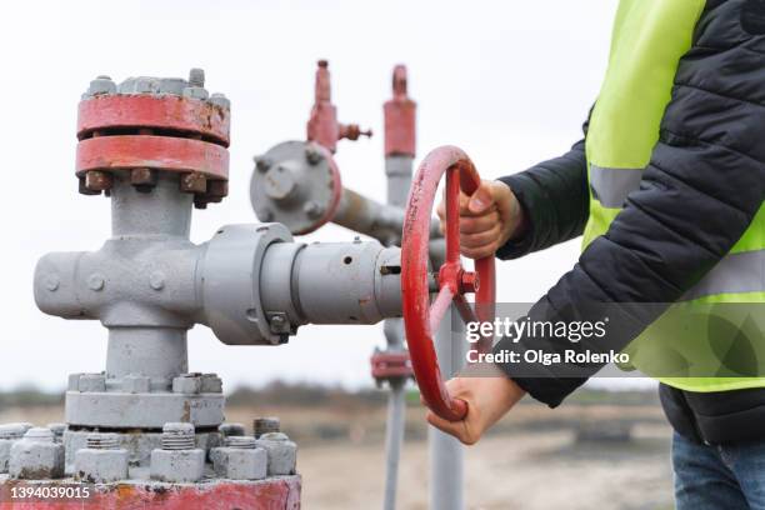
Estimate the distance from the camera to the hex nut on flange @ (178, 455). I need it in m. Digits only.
2.24
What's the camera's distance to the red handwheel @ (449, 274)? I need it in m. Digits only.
2.08
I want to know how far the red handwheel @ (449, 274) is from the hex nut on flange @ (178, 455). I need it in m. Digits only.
0.49
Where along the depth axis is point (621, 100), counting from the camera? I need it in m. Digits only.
2.10
